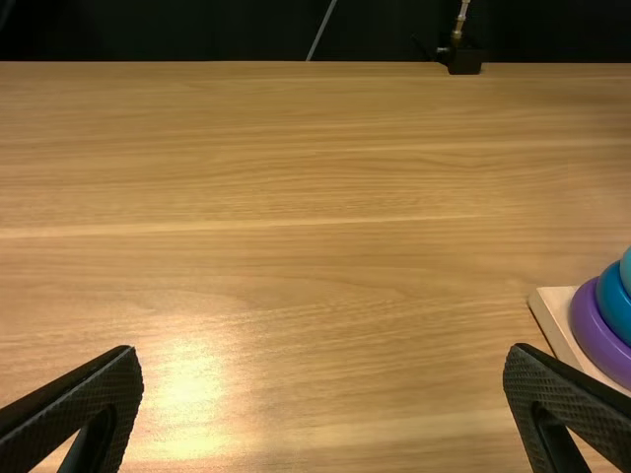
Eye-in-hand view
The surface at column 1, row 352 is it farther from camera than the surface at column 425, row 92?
No.
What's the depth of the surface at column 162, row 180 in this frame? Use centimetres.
34.6
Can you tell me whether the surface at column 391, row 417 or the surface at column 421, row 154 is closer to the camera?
surface at column 391, row 417
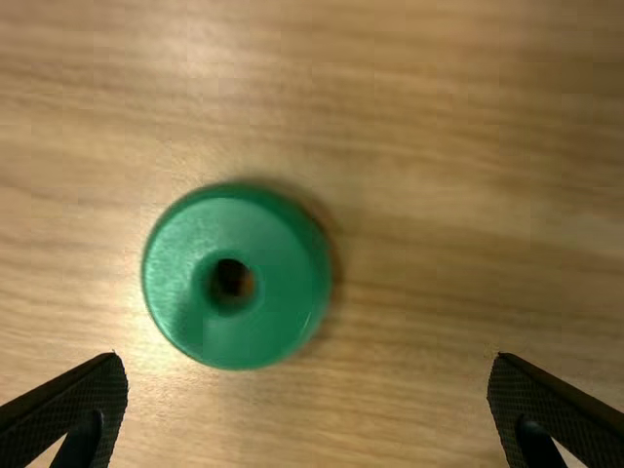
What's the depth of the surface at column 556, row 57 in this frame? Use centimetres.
10.9
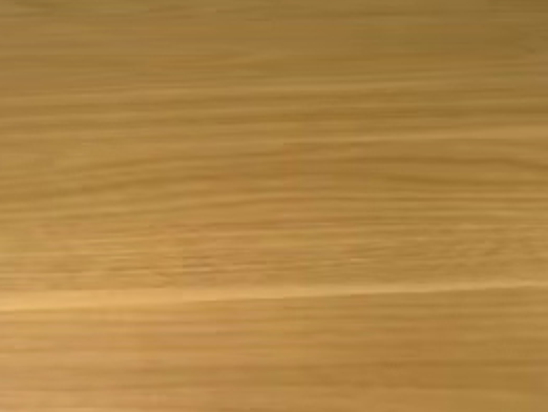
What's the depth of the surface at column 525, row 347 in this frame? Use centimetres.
29.1
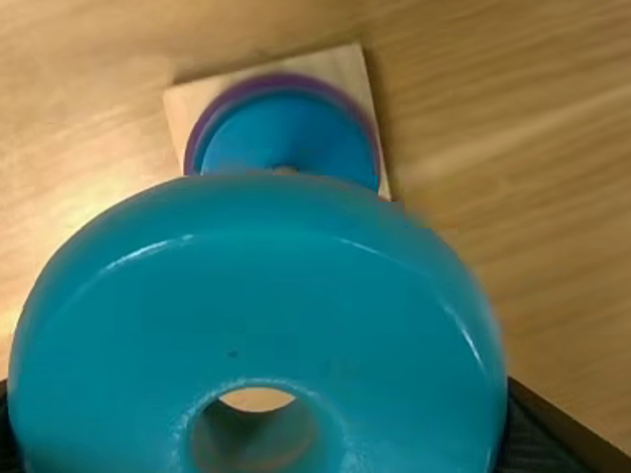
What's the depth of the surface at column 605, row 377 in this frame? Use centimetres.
33.2
